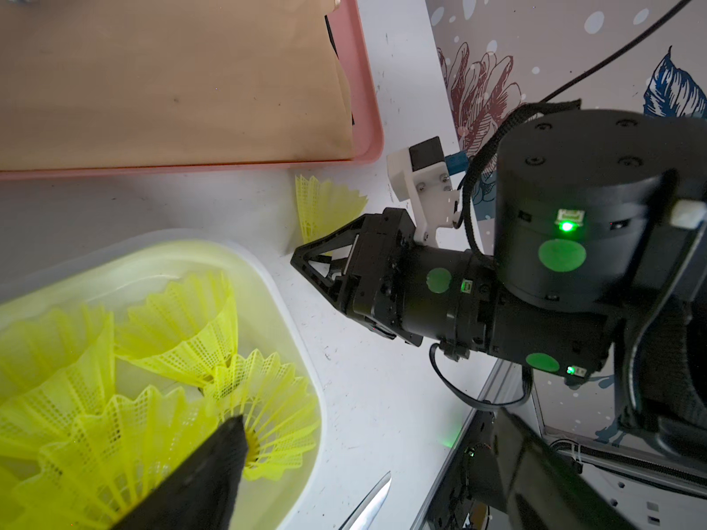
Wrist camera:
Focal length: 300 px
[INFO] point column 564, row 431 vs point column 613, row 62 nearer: point column 613, row 62
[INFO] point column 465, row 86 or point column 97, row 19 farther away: point column 465, row 86
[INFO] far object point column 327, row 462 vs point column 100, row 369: point column 327, row 462
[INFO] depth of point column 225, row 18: 22.1 centimeters
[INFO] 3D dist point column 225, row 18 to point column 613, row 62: 50.3 centimeters
